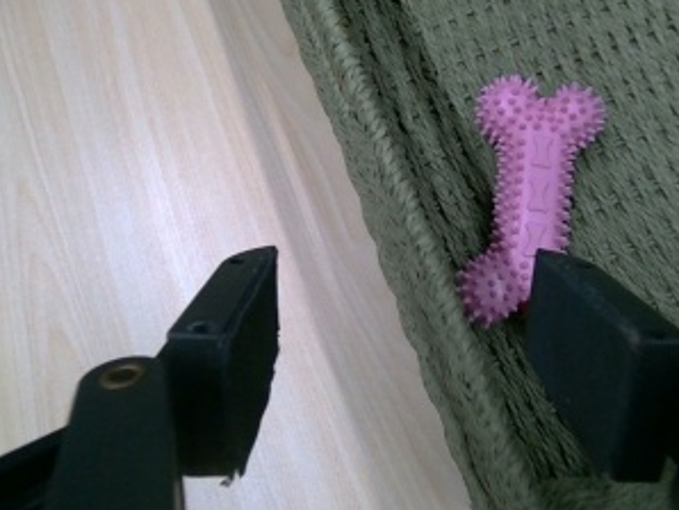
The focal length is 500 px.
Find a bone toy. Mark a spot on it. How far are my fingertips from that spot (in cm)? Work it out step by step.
Where the fingertips would meet: at (393, 274), depth: about 11.2 cm
Bone toy: at (534, 212), depth: about 21.3 cm
Forward = object depth - fingertip depth = 21.3 - 11.2 = 10.1 cm
Right of the fingertips: about 6.8 cm
Down from the fingertips: about -2.1 cm
Straight-line distance = sqrt(forward^2 + right^2 + down^2) = sqrt(10.1^2 + 6.8^2 + (-2.1)^2) = 12.4 cm
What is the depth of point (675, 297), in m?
0.228
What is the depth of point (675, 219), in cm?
23.6
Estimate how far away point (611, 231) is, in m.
0.237
